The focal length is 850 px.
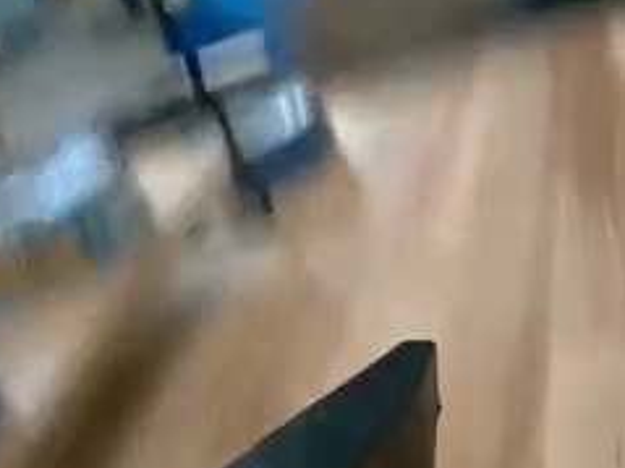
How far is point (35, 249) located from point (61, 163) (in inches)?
2.66

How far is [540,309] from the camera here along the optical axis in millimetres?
299

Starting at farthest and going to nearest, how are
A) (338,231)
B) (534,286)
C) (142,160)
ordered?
1. (142,160)
2. (338,231)
3. (534,286)

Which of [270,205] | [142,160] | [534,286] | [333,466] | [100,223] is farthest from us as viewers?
[142,160]

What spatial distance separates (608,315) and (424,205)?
0.147 metres

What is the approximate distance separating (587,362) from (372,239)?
0.156m

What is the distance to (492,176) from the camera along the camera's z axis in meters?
0.407

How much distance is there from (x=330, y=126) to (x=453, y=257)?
0.190 meters

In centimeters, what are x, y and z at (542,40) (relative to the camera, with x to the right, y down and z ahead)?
(15.0, -12.8, 54.2)

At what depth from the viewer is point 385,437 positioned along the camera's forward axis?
77 millimetres

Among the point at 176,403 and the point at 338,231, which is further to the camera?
the point at 338,231

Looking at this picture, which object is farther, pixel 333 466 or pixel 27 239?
pixel 27 239

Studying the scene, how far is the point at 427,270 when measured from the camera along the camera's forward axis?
14.11 inches

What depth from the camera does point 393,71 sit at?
0.609m

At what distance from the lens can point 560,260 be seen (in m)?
0.321

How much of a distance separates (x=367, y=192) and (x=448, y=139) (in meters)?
0.056

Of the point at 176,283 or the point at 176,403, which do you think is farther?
the point at 176,283

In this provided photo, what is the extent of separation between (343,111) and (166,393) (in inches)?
10.73

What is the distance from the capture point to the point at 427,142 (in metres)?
0.476

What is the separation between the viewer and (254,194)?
0.480 meters

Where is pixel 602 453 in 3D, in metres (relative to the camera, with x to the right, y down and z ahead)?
(0.082, 0.063, 0.230)

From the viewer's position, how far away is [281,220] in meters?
0.467

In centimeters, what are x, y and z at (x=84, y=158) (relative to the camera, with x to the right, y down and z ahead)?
(-9.9, -3.4, 41.9)
